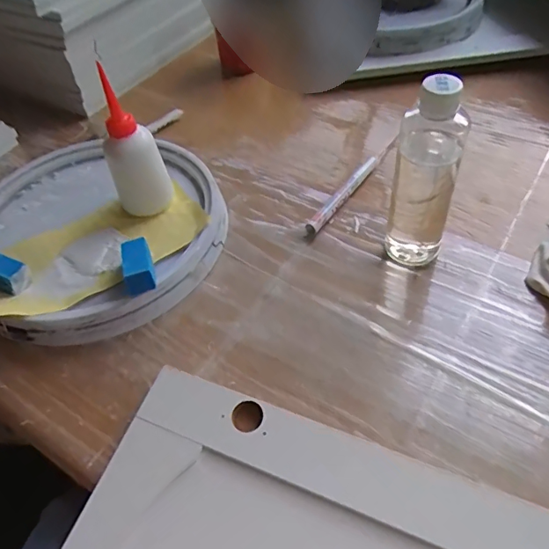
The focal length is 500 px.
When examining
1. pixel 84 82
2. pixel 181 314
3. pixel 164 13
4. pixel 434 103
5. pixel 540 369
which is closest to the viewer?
pixel 434 103

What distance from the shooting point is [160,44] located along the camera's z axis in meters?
0.880

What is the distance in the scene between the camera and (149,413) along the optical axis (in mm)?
418

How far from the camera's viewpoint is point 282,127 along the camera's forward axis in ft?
2.838

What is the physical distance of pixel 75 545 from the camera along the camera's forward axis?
0.371 meters

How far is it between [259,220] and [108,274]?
7.02 inches

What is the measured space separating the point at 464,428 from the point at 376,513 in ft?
0.357

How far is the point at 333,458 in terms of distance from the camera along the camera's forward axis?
1.228ft

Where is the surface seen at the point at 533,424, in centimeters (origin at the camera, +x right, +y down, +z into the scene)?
(21.0, 12.2, 40.4)

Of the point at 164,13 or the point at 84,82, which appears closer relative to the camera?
the point at 84,82

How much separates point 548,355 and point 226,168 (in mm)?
436

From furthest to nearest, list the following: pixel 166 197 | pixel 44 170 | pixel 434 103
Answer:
pixel 44 170
pixel 166 197
pixel 434 103

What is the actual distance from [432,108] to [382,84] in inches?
16.59

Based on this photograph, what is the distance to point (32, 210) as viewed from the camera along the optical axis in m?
0.605

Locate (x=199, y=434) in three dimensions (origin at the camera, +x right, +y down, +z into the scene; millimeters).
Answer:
(-61, 129, 403)

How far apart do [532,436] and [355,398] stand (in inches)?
5.61

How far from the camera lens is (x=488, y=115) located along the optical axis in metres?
0.683

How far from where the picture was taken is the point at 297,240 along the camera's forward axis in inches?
22.47

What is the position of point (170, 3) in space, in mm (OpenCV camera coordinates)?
(-183, -474, 873)

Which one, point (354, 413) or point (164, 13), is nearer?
point (354, 413)

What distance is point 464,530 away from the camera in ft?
1.125

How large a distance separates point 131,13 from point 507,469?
0.800m

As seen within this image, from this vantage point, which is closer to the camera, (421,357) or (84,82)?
(421,357)
